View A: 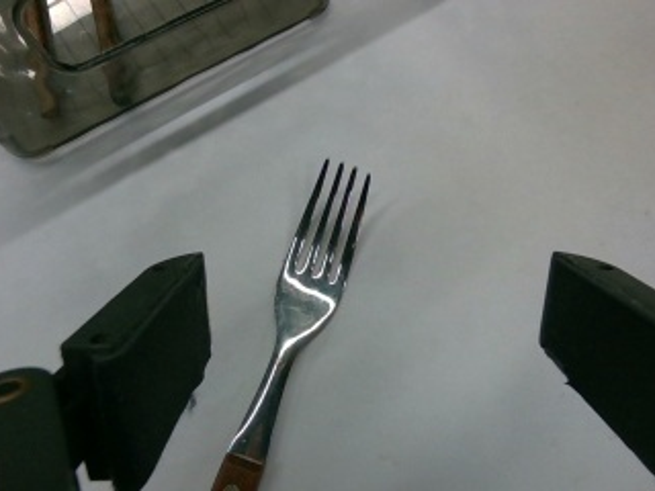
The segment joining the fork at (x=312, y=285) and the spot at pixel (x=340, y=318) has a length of 16 mm.
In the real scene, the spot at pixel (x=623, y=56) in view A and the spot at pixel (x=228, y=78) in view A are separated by 182 mm, point to point.
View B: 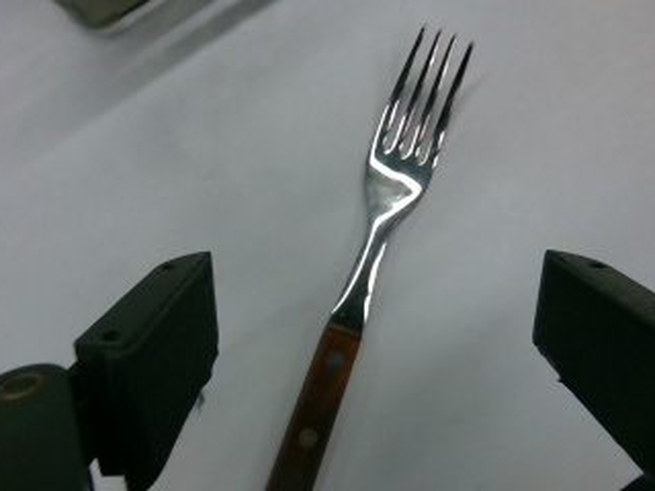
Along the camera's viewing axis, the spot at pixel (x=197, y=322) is 88 mm out.
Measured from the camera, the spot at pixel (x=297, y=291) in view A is 165 mm away.
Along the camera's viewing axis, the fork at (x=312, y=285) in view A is 166 mm out.
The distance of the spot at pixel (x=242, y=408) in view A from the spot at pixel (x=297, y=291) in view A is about 45 mm.
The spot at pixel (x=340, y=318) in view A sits 163 mm from the camera.
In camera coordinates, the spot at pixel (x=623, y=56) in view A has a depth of 202 mm.
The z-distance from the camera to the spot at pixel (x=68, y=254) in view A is 168 mm.
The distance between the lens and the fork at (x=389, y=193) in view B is 161 mm.
